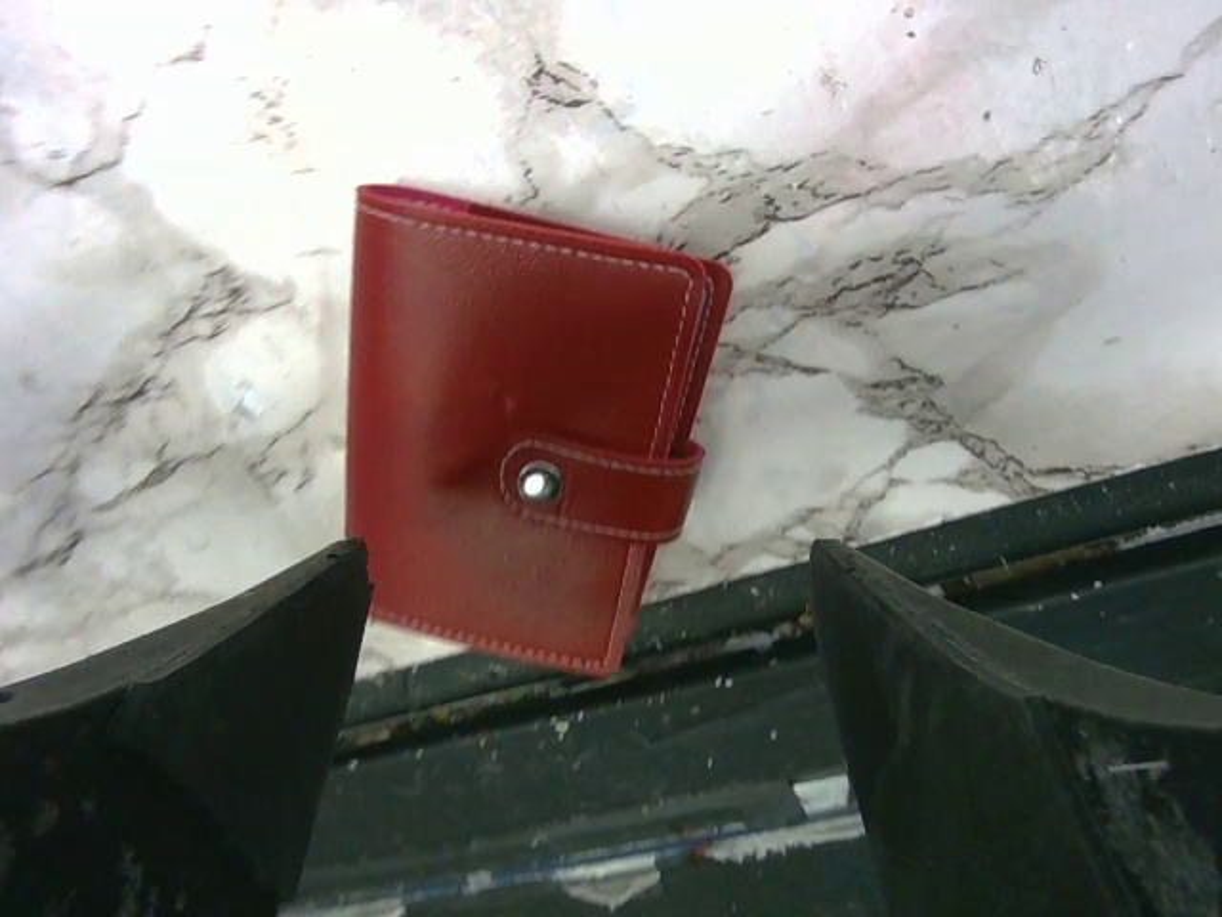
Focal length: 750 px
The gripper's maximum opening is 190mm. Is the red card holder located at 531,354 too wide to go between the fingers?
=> No.
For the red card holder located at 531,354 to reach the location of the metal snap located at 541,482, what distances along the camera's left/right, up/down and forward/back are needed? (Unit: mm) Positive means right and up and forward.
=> 1, -26, 10
